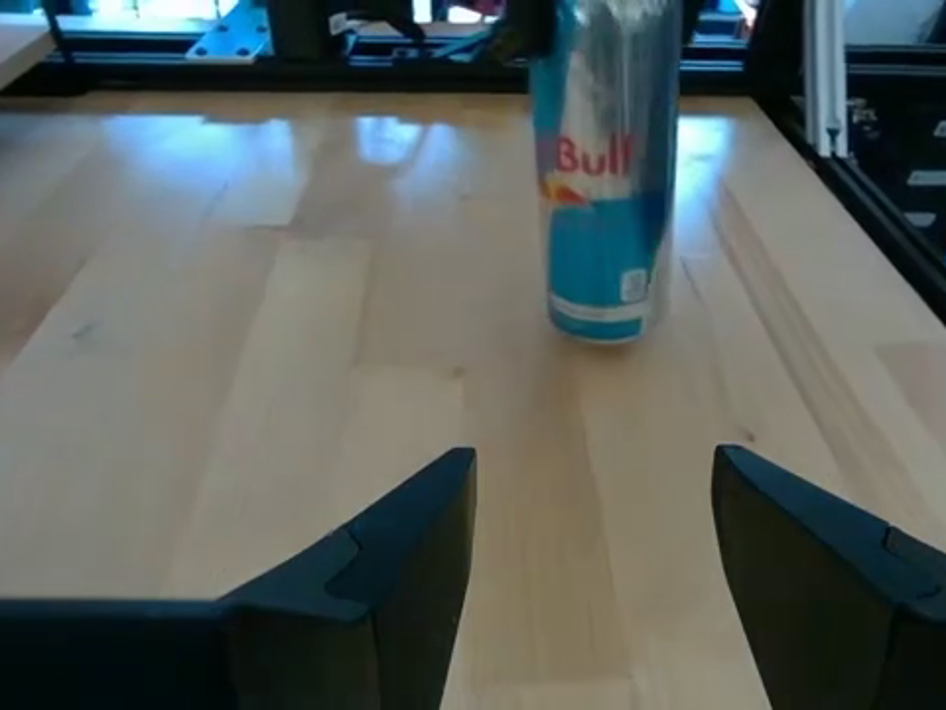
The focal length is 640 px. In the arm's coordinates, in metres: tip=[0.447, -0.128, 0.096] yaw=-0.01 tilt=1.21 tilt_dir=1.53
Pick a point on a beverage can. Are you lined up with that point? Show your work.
Beverage can: pixel (606, 166)
Where the gripper would land if it went straight down: (544, 708)
Gap right in the image ≈ 0.019 m
Gap up in the image ≈ 0.144 m
Image right, in the arm's axes = (cos(yaw), sin(yaw)) = (cos(-0.01), sin(-0.01)) = (1.000, -0.010)
Image up, in the arm's axes = (-sin(yaw), cos(yaw)) = (0.010, 1.000)
Move = gap right · image right + gap up · image up = 0.019 · (1.000, -0.010) + 0.144 · (0.010, 1.000) = (0.020, 0.144) m
Goal = tip + move = (0.447, -0.128) + (0.020, 0.144) = (0.467, 0.016) m
Length of the move = √(0.020² + 0.144²) = 0.145 m
Lined up (within 0.02 m)? 0.145 ≥ 0.02, so no
